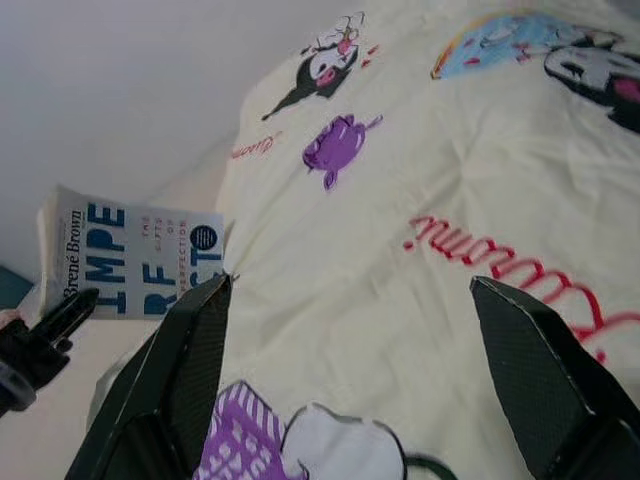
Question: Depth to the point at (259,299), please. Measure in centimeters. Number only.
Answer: 34.2

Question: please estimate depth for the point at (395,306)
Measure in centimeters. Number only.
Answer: 23.6

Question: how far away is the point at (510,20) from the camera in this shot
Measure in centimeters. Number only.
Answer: 38.8

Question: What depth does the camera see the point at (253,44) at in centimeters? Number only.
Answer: 85.2

